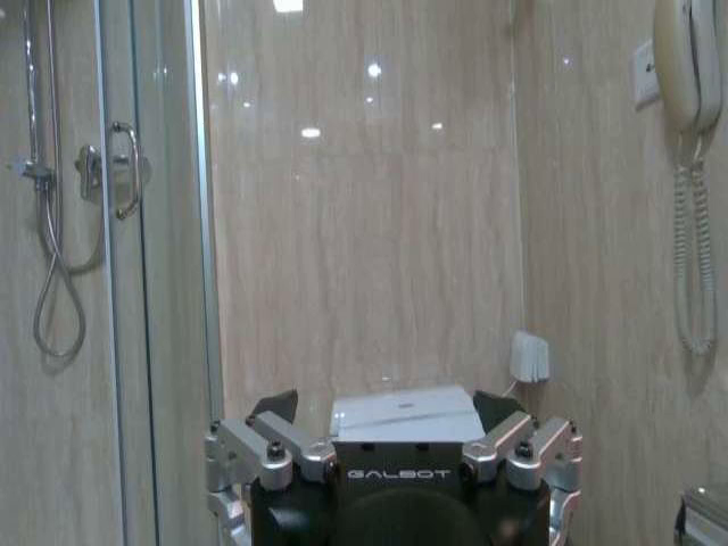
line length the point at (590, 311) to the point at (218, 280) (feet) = 4
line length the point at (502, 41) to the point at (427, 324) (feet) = 3
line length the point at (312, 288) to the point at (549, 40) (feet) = 3
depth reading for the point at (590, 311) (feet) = 3
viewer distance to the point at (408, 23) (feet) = 4
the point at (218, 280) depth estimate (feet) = 4
